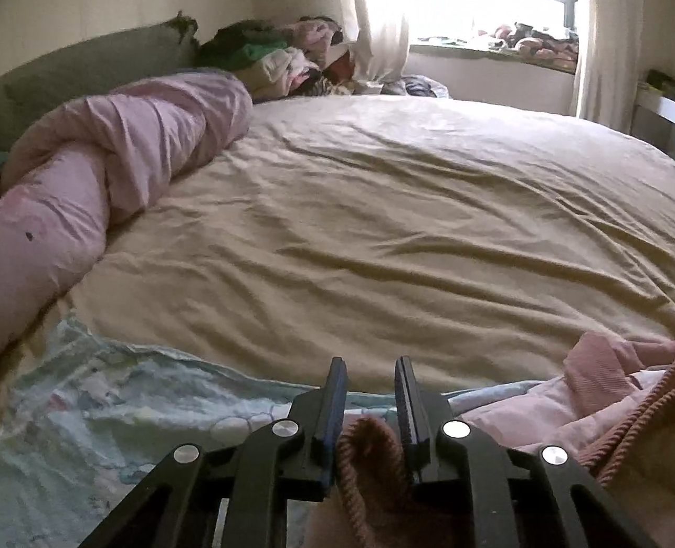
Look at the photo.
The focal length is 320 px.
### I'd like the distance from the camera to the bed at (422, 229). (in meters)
roughly 0.382 meters

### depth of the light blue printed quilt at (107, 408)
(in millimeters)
roughly 239 millimeters

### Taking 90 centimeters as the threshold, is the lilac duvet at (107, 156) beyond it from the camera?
no

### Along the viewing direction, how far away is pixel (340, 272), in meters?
roughly 0.342 meters

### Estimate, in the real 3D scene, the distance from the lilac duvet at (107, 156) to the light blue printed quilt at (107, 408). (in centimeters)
roughly 43.3 centimeters

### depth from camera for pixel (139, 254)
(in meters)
roughly 0.441 meters

